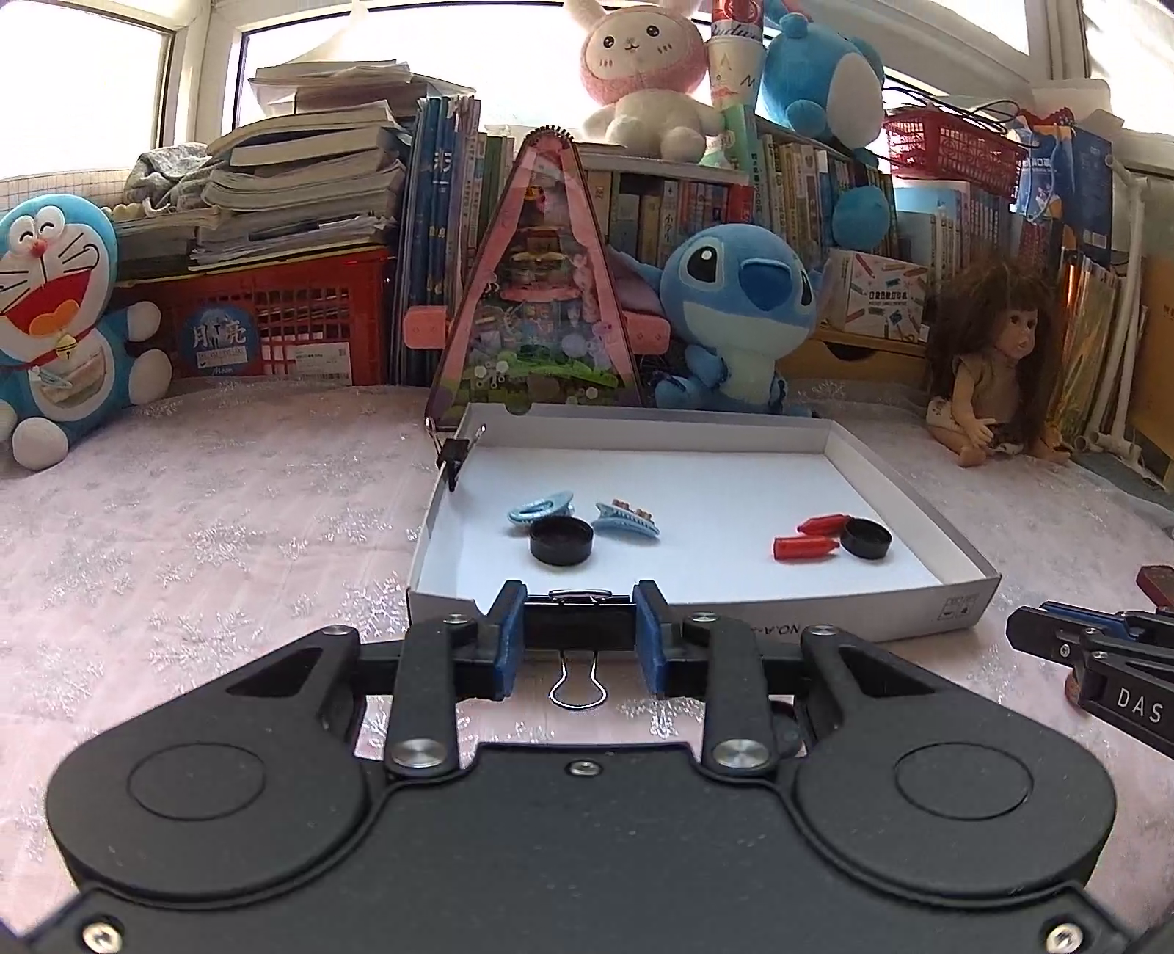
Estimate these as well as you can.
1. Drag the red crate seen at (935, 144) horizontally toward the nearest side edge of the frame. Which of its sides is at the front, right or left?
right
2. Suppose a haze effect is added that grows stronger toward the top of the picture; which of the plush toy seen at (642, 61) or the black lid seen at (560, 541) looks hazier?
the plush toy
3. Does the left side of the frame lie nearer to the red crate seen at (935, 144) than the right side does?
no
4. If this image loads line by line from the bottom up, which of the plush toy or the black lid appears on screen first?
the black lid
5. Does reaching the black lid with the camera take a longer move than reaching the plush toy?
no
